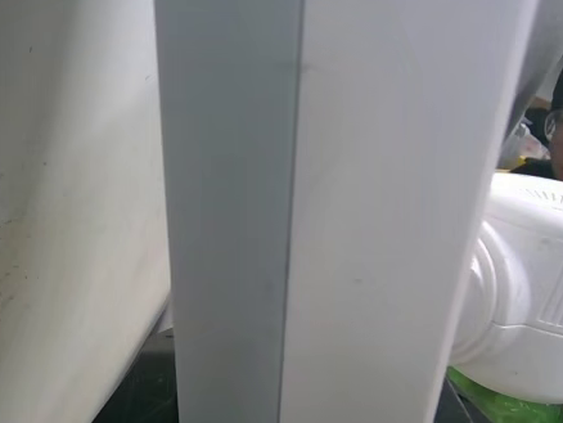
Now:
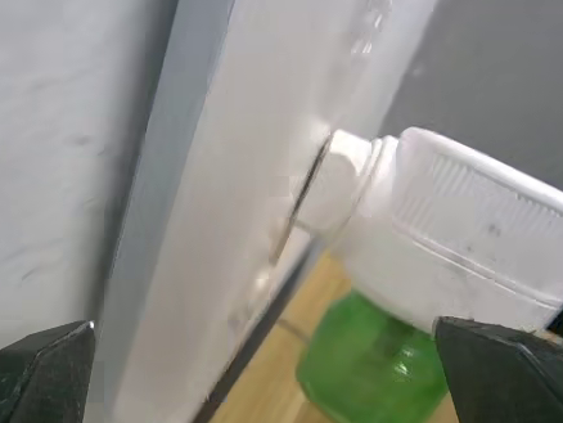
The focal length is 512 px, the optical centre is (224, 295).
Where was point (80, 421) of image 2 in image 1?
on the gripper
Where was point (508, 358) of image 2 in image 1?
on the gripper
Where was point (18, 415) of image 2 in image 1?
on the gripper
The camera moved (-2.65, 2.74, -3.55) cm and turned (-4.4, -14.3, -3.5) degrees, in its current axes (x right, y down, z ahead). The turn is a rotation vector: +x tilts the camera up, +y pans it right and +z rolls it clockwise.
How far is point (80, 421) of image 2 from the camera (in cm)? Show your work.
Match in image 1: it moves with the camera, so can't triangulate
Depth: about 8.6 cm
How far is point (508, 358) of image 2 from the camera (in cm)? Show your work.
Match in image 1: it moves with the camera, so can't triangulate
Depth: about 7.6 cm
